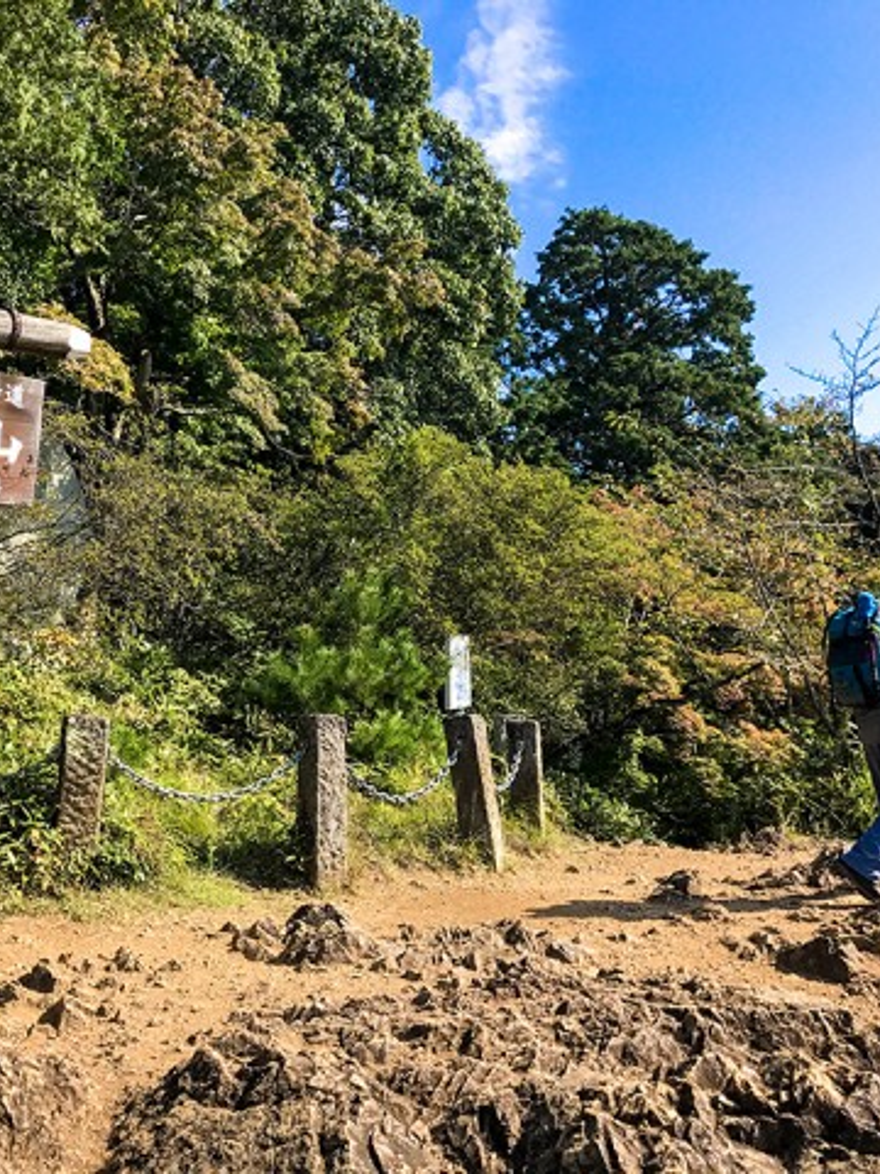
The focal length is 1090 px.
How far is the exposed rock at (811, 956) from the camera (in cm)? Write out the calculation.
Edges: (775, 955), (857, 971)
Physical size ≈ 35.3 cm
Size in pixels = √((857 − 775)² + (971 − 955)²) = 84 px
Depth = focal length × physical size / size in pixels = 1090 × 35.3 / 84 = 458.1 cm
